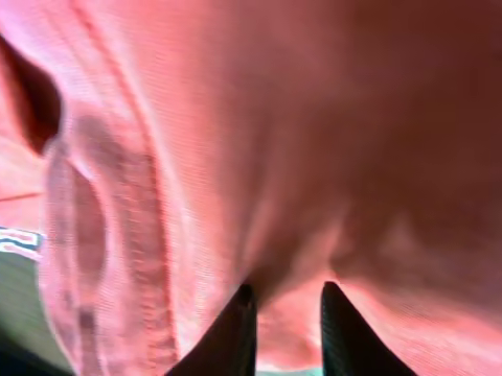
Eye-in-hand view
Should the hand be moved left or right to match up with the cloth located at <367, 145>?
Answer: right
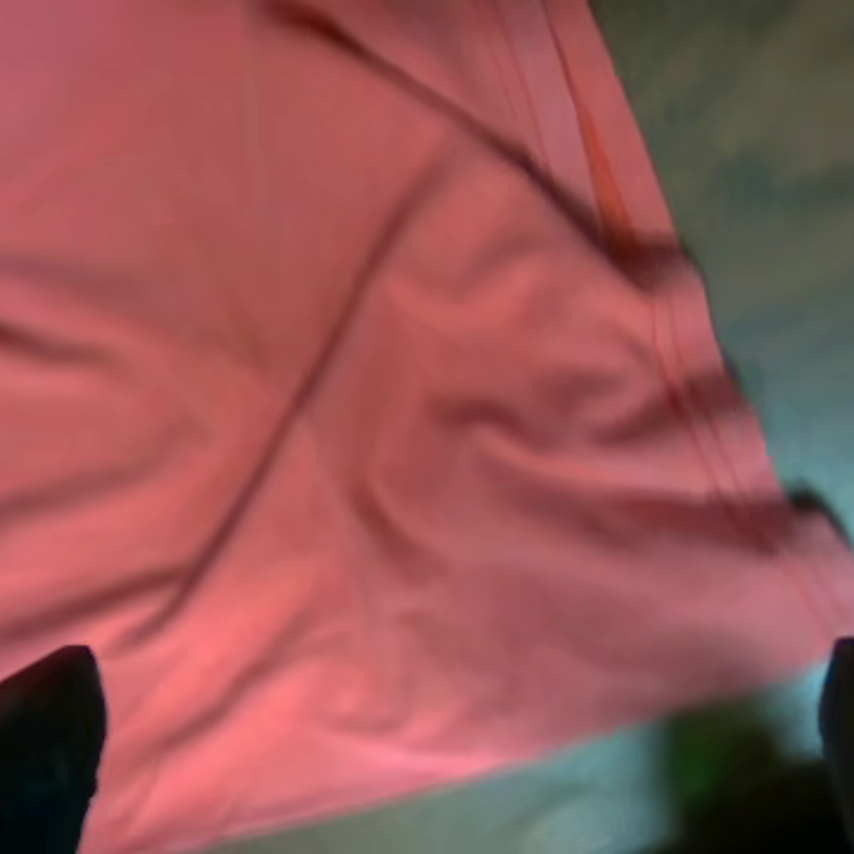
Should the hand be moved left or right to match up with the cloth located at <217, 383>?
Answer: left
